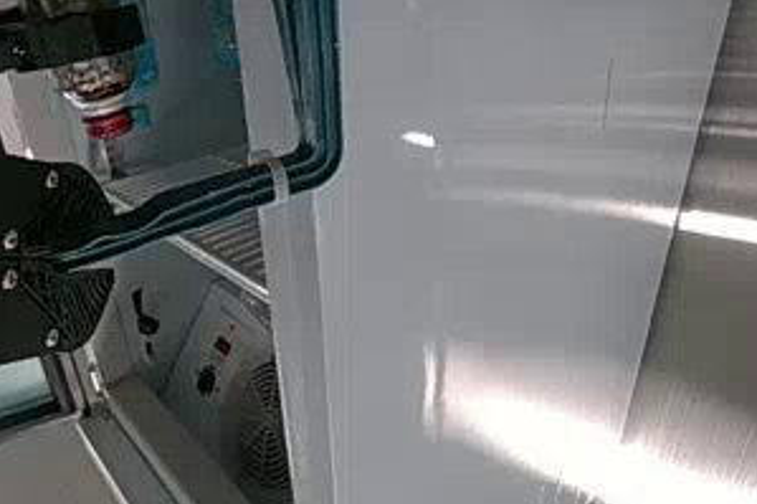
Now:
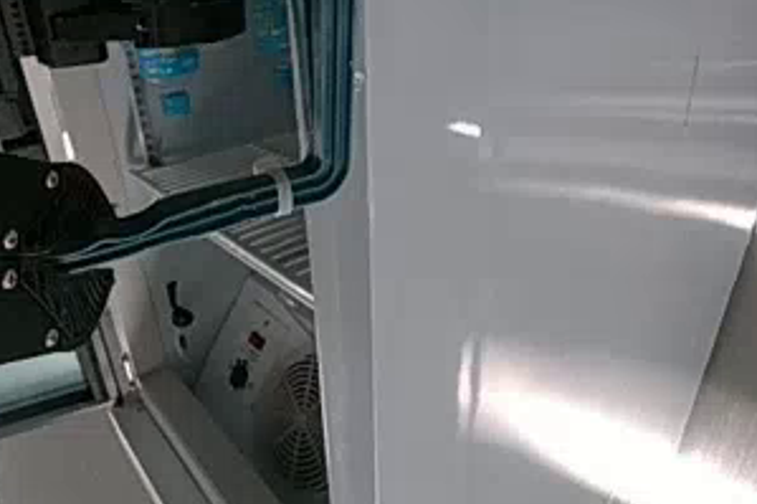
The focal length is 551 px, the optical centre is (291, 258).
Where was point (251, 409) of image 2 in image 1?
[219, 413]
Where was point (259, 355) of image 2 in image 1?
[225, 360]
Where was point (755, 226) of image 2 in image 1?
[677, 224]
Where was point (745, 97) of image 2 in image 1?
[658, 105]
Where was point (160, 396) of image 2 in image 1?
[128, 405]
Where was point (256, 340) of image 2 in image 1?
[222, 345]
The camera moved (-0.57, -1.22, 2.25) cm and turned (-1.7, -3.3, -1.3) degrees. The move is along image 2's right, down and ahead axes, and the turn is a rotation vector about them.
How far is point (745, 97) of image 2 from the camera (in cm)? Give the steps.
Same point in image 1: (658, 105)
Lens distortion: small
Corrected for the turn = (658, 105) rotated by (1.7, 3.3, 1.3) degrees = (713, 90)
Parallax in x = 713 - 745 = -32 px
Pixels from centre = 713 - 291 = 422 px
Depth = (focal length * move right - pixels from centre * move ahead) / parallax = (551 * (-0.57) - 422 * 2.25) / (-32) = (-314.07 - 949.5) / (-32) = -1263.57 / (-32) = 39.5 cm
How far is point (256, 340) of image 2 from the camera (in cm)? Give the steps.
Same point in image 1: (222, 345)
Lens distortion: small
Corrected for the turn = (222, 345) rotated by (1.7, 3.3, 1.3) degrees = (253, 327)
Parallax in y = 327 - 340 = -13 px
Pixels from centre = 327 - 258 = 69 px
Depth = (focal length * move down - pixels from centre * move ahead) / parallax = (551 * (-1.22) - 69 * 2.25) / (-13) = (-672.22 - 155.25) / (-13) = -827.47 / (-13) = 63.7 cm
